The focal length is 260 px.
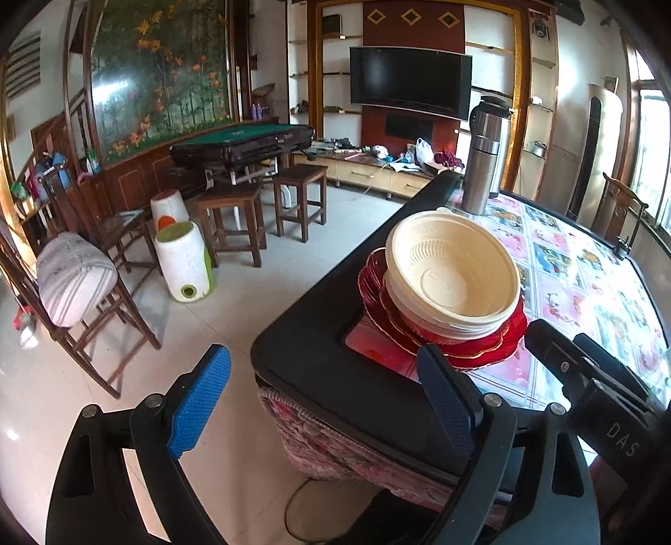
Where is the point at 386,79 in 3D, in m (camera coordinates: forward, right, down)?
(1.995, 0.635, -1.952)

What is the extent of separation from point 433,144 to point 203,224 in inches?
89.38

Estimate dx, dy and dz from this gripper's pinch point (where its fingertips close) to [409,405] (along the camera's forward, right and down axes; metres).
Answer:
(0.072, 0.078, 0.082)

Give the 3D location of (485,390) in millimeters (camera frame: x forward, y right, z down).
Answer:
(207, 167, 118)

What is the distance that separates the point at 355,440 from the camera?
7.30 inches

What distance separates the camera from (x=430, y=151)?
2.210m

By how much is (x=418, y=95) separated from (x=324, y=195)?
144.9 centimetres

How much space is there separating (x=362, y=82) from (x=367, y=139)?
687mm

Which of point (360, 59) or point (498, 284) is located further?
point (360, 59)

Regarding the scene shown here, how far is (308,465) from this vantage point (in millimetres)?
458

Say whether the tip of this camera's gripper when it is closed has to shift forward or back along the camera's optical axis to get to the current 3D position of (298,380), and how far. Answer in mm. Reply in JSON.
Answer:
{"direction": "forward", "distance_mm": 96}

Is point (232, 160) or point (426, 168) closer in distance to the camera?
point (232, 160)

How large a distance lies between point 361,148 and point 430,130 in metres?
0.806

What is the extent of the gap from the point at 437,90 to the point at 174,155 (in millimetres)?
2407

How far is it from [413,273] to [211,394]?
23.7 centimetres

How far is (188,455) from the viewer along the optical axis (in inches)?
27.58

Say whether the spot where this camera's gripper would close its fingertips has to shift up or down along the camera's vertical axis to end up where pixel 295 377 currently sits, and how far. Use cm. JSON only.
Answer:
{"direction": "down", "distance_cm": 6.2}

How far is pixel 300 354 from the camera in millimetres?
250

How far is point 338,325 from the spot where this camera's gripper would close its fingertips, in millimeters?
151

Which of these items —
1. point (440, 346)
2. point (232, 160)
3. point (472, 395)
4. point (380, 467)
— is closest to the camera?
point (472, 395)

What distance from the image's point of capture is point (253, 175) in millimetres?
1902

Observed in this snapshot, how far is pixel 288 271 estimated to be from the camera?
1550mm

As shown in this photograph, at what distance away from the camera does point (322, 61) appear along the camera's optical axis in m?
2.261

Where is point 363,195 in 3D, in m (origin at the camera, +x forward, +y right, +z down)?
(2.500, 0.414, -0.801)

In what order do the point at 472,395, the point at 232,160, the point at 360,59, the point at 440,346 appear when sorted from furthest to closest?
the point at 360,59 → the point at 232,160 → the point at 440,346 → the point at 472,395

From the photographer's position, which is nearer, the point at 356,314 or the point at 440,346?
the point at 440,346

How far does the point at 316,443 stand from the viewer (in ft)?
0.738
